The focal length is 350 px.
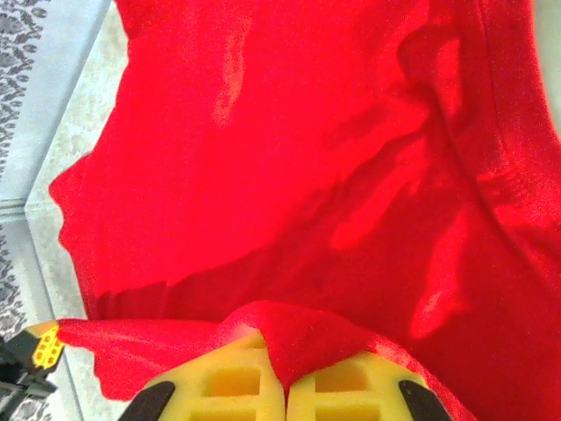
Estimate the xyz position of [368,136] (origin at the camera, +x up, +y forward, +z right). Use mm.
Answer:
(45, 199, 51)

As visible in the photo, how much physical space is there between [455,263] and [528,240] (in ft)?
0.119

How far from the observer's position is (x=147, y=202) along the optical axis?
360 mm

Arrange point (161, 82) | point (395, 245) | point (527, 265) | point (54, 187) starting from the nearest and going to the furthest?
1. point (527, 265)
2. point (395, 245)
3. point (161, 82)
4. point (54, 187)

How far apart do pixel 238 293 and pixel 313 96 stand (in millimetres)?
166

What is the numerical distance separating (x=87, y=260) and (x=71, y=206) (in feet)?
0.292

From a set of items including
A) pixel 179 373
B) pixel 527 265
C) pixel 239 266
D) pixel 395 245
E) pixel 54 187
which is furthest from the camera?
pixel 54 187

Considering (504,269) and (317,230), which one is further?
(317,230)

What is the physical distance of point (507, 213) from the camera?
0.153 m

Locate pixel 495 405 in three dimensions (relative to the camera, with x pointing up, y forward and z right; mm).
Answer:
(-94, 167, 105)

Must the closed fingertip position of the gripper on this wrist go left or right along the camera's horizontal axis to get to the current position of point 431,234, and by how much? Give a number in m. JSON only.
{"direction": "right", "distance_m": 0.081}

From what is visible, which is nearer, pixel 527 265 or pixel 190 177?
pixel 527 265

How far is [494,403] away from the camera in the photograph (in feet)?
0.548

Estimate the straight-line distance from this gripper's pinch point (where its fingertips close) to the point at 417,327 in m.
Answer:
0.125

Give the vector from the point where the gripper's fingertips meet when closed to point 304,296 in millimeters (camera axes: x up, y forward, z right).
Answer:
(-22, 146, 16)

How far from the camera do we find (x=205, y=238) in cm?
30.9

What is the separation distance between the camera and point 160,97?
319mm

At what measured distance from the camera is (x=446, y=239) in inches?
7.08

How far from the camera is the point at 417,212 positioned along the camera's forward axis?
0.189 m

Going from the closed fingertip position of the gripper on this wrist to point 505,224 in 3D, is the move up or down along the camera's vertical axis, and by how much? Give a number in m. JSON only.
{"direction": "up", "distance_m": 0.030}

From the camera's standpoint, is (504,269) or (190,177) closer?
(504,269)

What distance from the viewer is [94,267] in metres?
0.475

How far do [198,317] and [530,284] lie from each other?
269 millimetres

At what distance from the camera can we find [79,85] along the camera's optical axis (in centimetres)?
45.4

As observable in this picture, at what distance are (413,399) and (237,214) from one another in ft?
0.754

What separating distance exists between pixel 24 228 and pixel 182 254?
0.664m

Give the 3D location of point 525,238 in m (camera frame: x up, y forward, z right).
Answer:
(-0.010, 0.149, 0.107)
